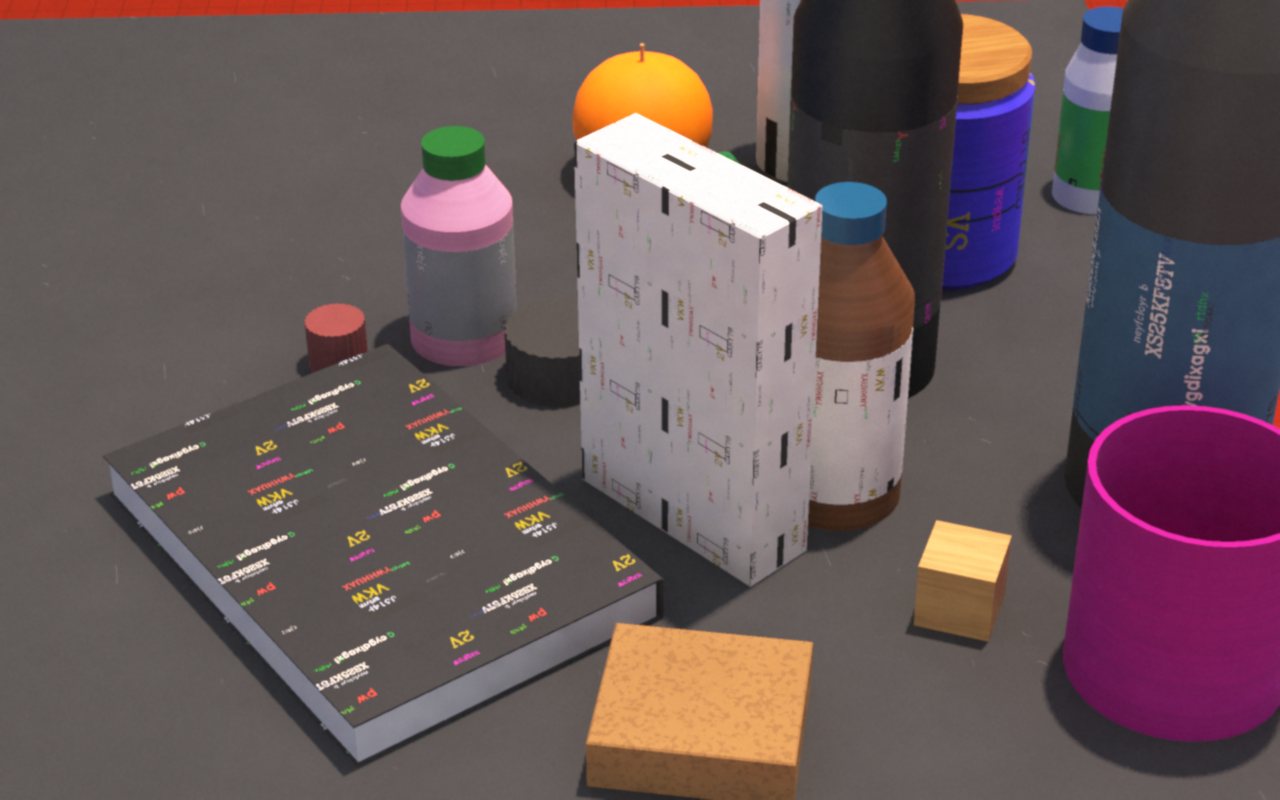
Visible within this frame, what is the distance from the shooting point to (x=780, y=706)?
3.001 ft

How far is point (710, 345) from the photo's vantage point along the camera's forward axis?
0.960 meters

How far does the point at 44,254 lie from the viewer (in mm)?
1239

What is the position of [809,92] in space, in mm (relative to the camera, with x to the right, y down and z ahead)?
(76, -137, 1040)

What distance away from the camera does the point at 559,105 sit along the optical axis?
137.1 cm

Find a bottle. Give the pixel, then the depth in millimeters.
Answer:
(858, 364), 991 millimeters

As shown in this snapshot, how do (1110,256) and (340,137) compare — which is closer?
(1110,256)

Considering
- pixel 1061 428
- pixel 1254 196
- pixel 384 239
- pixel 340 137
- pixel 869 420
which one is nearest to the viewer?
pixel 1254 196

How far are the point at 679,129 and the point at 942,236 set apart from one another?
0.697ft

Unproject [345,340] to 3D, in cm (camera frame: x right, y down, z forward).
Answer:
(-14.3, -2.9, 113.0)

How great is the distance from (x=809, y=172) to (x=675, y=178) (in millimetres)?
133

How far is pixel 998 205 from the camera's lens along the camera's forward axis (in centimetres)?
117.7

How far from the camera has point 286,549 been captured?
0.999 meters

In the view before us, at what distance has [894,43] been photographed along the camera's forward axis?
1.012 m

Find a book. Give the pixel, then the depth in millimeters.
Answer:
(381, 549), 999 millimeters

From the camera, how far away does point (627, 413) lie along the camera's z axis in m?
1.025

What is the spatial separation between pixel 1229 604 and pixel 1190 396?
0.416 ft

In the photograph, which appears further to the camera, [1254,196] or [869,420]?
[869,420]

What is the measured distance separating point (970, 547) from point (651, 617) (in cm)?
13.8
